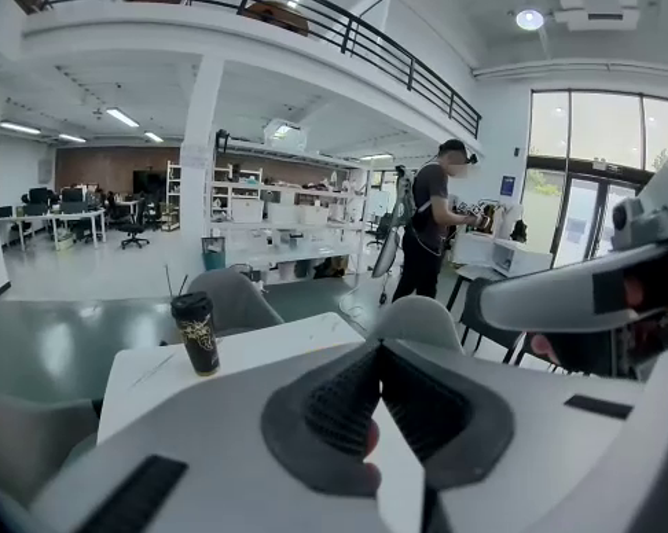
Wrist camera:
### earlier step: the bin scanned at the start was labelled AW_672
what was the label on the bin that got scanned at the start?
the bin was labelled AW_672.

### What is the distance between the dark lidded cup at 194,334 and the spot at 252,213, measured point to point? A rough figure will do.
approximately 199 cm

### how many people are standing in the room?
just one

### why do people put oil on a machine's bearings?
oil cuts down friction and wear so the parts turn smoothly.

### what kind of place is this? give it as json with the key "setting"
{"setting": "open workshop or office space"}

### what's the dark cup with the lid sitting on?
a white table

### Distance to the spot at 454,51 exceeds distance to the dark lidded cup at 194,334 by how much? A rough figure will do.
approximately 205 cm

